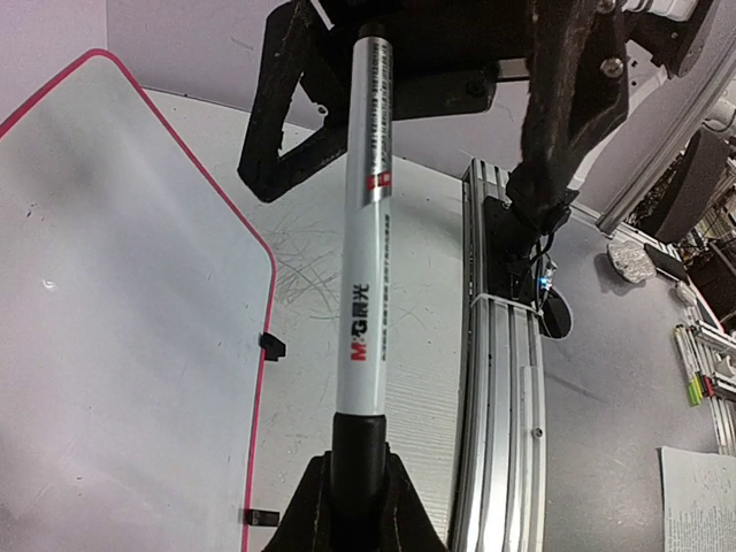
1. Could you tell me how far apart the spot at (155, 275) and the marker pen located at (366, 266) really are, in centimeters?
22.1
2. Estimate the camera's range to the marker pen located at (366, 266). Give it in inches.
3.2
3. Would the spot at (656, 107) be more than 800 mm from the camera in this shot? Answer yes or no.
no
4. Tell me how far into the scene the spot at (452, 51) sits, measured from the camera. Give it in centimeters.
12.9
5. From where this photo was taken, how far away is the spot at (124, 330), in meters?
0.210
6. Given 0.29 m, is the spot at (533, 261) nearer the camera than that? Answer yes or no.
no
